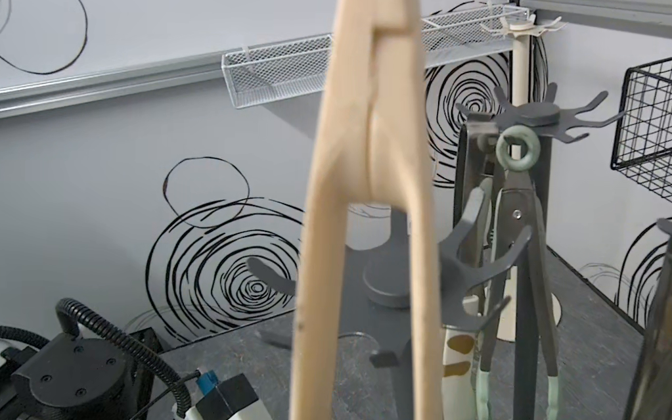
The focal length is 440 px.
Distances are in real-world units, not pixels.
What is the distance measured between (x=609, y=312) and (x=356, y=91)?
0.710m

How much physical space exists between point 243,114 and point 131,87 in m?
0.144

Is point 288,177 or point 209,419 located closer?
point 209,419

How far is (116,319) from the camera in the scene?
0.829m

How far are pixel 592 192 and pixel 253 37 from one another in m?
0.578

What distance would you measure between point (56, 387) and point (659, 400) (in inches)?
15.25

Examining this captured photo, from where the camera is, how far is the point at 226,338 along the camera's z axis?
30.74 inches

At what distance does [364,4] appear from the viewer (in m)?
0.072

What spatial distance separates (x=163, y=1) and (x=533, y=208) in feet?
1.937

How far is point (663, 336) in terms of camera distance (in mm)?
143

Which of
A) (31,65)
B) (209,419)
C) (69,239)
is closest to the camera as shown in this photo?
(209,419)

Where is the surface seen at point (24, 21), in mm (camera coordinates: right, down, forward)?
(-366, -211, 646)

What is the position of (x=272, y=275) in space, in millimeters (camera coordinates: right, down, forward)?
(-107, 115, 848)

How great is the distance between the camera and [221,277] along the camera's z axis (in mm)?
834

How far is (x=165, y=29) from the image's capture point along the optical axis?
672 millimetres

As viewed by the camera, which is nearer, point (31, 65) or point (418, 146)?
point (418, 146)

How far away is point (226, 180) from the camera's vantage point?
0.770 m

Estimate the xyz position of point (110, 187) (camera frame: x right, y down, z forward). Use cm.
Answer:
(-32.1, -2.7, 74.5)

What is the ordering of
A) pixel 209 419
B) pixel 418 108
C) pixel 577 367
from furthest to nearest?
pixel 577 367
pixel 209 419
pixel 418 108

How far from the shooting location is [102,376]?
1.201ft

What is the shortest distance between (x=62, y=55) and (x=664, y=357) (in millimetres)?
736

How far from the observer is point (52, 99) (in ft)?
2.189

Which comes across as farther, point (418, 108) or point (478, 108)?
point (478, 108)
